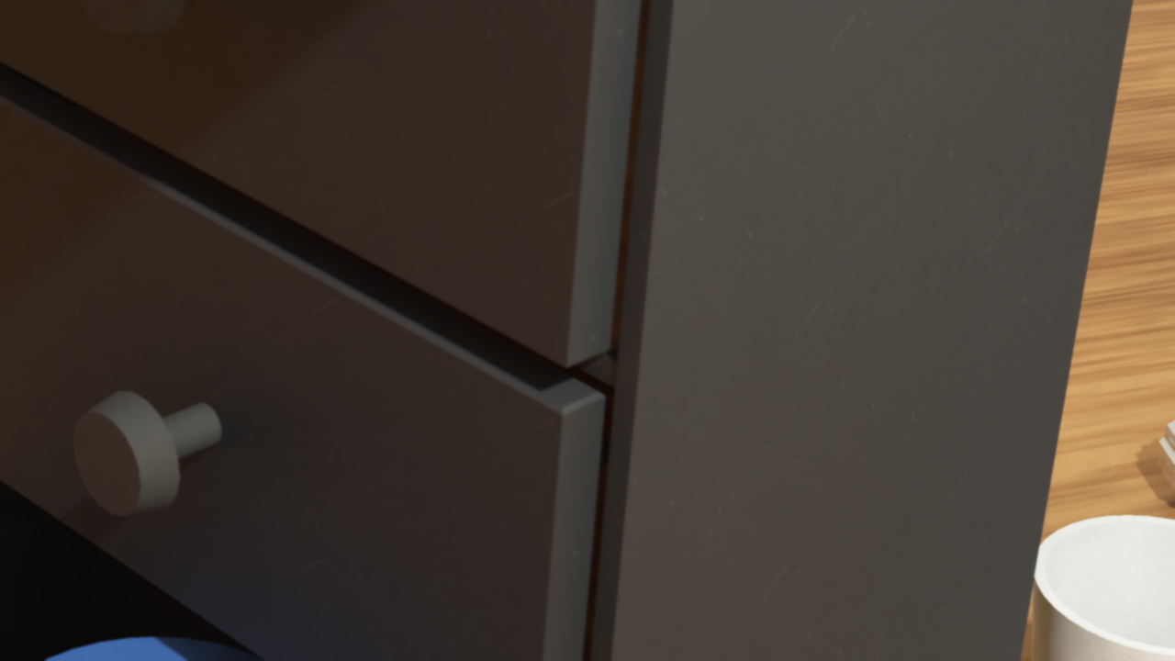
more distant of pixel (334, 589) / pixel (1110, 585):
Pixel (1110, 585)
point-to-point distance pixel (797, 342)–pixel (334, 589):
4.6 inches
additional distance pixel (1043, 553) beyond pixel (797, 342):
7.9 inches
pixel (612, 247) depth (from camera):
22.8 inches
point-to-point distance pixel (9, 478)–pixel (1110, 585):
12.2 inches
